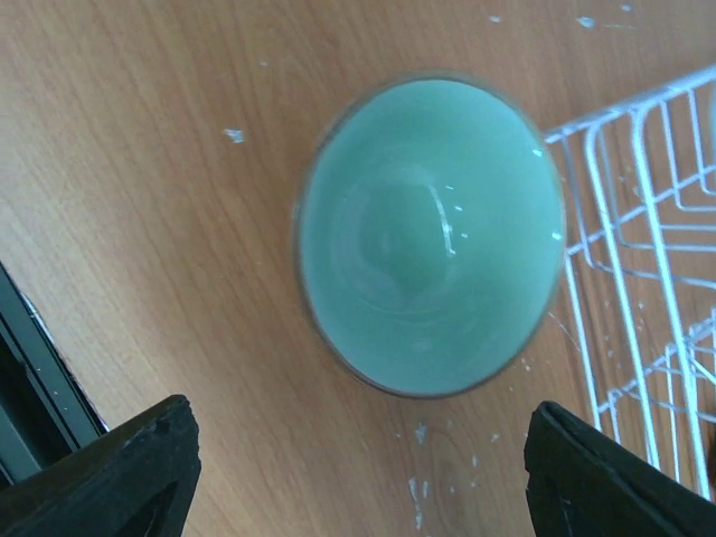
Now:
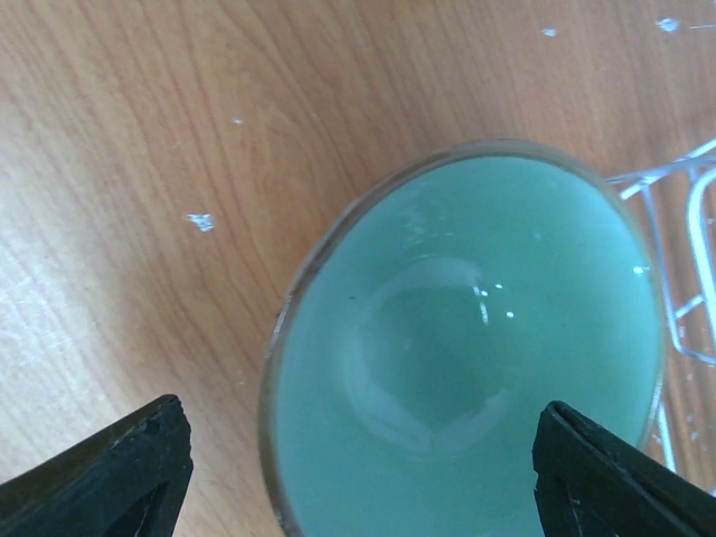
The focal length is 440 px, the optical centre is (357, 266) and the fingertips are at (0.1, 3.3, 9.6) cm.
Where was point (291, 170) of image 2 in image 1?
[300, 104]
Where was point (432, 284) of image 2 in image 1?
[400, 182]
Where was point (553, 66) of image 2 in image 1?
[497, 45]
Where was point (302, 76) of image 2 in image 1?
[311, 36]
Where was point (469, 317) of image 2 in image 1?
[429, 209]
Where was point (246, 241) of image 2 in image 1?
[266, 153]
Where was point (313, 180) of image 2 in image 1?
[316, 113]
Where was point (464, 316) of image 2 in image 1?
[425, 208]
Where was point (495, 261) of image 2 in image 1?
[446, 166]
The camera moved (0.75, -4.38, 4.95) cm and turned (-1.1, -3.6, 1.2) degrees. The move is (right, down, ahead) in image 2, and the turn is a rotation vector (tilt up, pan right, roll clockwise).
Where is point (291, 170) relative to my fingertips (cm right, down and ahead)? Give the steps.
In image 1: (300, 104)
Lens distortion: small
Corrected for the turn = (300, 104) rotated by (1.1, 3.6, -1.2) degrees = (324, 96)
Disparity in y = 96 - 170 = -74 px
Pixels from centre = 96 - 266 = -170 px
Depth = (focal length · move down - pixels from centre · move ahead) / disparity = (440 · (-4.38) - (-170) · 4.95) / (-74) = (-1927.2 - (-841.5)) / (-74) = -1085.7 / (-74) = 14.7 cm
Right of the camera = (x - centre x) · depth / focal length = (291 - 357) · 14.7 / 440 = -2.2 cm
Down from the camera = (y - centre y) · depth / focal length = (170 - 266) · 14.7 / 440 = -3.2 cm
Offset = (right, down, depth) - fingertips = (-2.2, -3.2, 14.7) - (0.1, 3.3, 9.6) = (-2.3, -6.5, 5.1) cm
Between the fingers? no
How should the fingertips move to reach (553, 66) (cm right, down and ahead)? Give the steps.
In image 1: (497, 45)
Lens distortion: small
Corrected for the turn = (497, 45) rotated by (1.1, 3.6, -1.2) degrees = (525, 26)
Disparity in y = 26 - 66 = -40 px
Pixels from centre = 26 - 266 = -240 px
Depth = (focal length · move down - pixels from centre · move ahead) / disparity = (440 · (-4.38) - (-240) · 4.95) / (-40) = (-1927.2 - (-1188)) / (-40) = -739.2 / (-40) = 18.5 cm
Right of the camera = (x - centre x) · depth / focal length = (553 - 357) · 18.5 / 440 = 8.2 cm
Down from the camera = (y - centre y) · depth / focal length = (66 - 266) · 18.5 / 440 = -8.4 cm
Offset = (right, down, depth) - fingertips = (8.2, -8.4, 18.5) - (0.1, 3.3, 9.6) = (8.1, -11.7, 8.9) cm
Between the fingers? no
